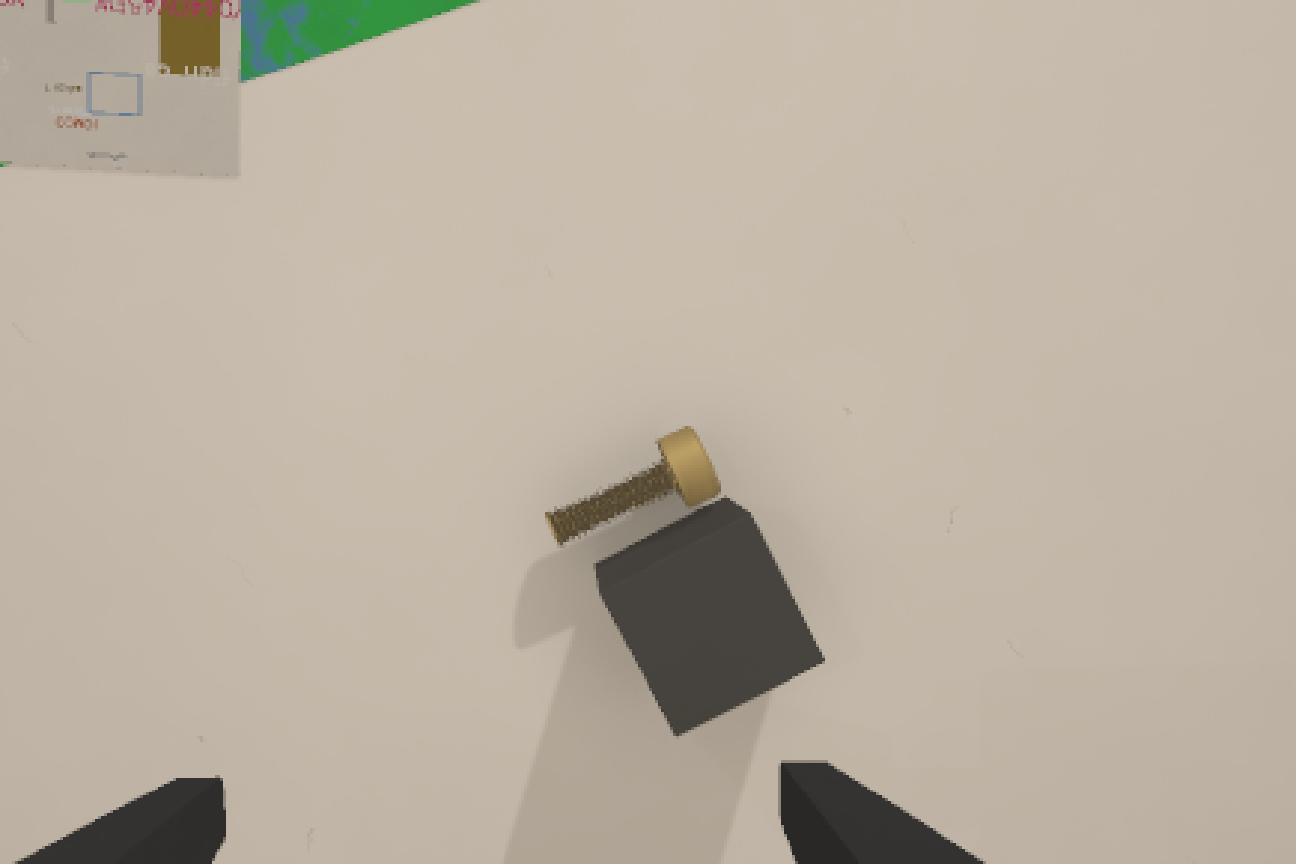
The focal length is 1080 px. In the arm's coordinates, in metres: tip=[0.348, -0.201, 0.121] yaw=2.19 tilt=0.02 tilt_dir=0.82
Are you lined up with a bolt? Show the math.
Bolt: at (630, 493)
Where the gripper would land: (538, 547)
Error right in the image ≈ 0.028 m
Error up in the image ≈ 0.019 m
Image right, in the arm's axes = (cos(yaw), sin(yaw)) = (cos(2.19), sin(2.19)) = (-0.580, 0.814)
Image up, in the arm's axes = (-sin(yaw), cos(yaw)) = (-0.814, -0.580)
Move = error right · image right + error up · image up = 0.028 · (-0.580, 0.814) + 0.019 · (-0.814, -0.580) = (-0.032, 0.012) m
Goal = tip + move = (0.348, -0.201) + (-0.032, 0.012) = (0.316, -0.189) m
Distance to move = √((-0.032)² + 0.012²) = 0.034 m
Lined up (within 0.02 m)? 0.034 ≥ 0.02, so no
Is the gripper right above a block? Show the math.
Block: at (707, 615)
Where the gripper would land: (538, 547)
Error right in the image ≈ 0.047 m
Error up in the image ≈ -0.012 m
Image right, in the arm's axes = (cos(yaw), sin(yaw)) = (cos(2.19), sin(2.19)) = (-0.580, 0.814)
Image up, in the arm's axes = (-sin(yaw), cos(yaw)) = (-0.814, -0.580)
Move = error right · image right + error up · image up = 0.047 · (-0.580, 0.814) + (-0.012) · (-0.814, -0.580) = (-0.017, 0.045) m
Goal = tip + move = (0.348, -0.201) + (-0.017, 0.045) = (0.331, -0.156) m
Distance to move = √((-0.017)² + 0.045²) = 0.048 m
Lined up (within 0.02 m)? 0.048 ≥ 0.02, so no
